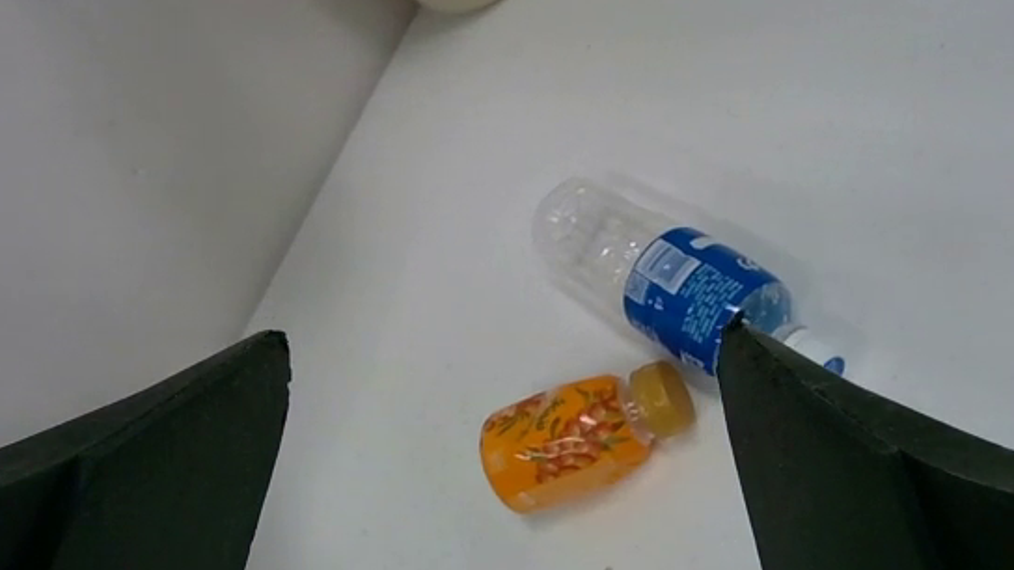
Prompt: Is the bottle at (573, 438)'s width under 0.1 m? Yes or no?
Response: Yes

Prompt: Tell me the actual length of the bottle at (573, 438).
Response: 0.121 m

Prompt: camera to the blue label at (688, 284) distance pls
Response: 0.376 m

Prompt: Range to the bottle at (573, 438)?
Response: 0.393 m

